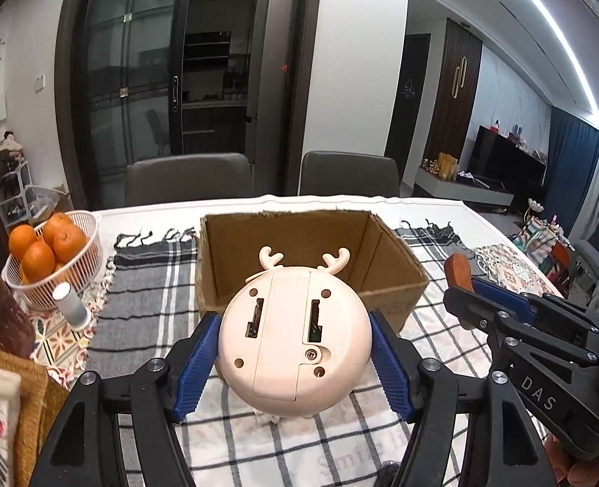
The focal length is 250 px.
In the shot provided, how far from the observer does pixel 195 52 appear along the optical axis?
2388 mm

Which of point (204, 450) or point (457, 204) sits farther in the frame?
point (457, 204)

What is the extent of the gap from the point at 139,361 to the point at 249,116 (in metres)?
1.561

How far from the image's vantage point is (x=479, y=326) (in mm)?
106

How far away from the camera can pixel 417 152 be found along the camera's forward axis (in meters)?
2.659

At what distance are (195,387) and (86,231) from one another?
1.807 ft

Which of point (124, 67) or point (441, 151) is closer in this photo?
point (124, 67)

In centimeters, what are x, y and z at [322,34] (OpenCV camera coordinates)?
(13.9, -115.7, 104.6)

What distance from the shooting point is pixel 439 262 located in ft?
1.718

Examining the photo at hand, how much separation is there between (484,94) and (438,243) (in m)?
3.173

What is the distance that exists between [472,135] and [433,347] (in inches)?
131.07

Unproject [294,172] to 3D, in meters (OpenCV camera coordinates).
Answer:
(-0.029, -0.443, 1.537)

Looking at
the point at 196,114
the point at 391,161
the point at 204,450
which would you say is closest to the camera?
the point at 204,450

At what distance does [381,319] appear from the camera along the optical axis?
0.104 metres

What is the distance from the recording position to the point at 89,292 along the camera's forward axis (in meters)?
0.331

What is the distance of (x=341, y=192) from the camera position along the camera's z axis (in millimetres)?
786

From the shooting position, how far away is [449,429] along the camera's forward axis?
44mm
